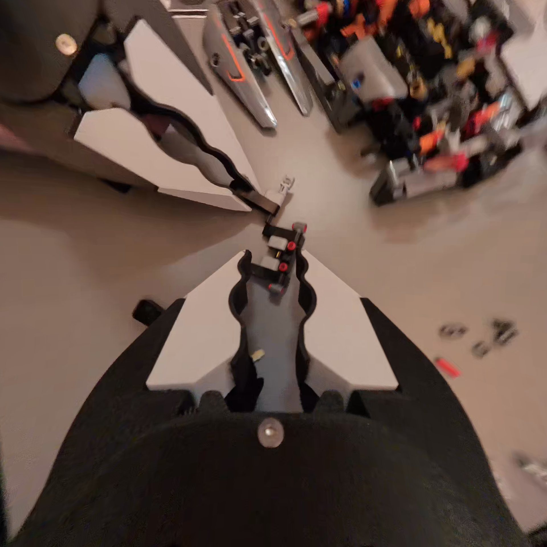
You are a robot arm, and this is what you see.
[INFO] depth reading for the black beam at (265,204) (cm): 16.9
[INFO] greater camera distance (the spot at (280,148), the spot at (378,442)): spot at (280,148)
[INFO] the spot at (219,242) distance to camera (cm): 18.2
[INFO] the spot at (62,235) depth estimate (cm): 18.9
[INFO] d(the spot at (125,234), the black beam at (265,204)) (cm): 11.8
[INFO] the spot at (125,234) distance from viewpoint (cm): 18.7
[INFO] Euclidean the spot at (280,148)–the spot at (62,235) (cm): 19.4
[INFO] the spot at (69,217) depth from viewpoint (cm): 19.1
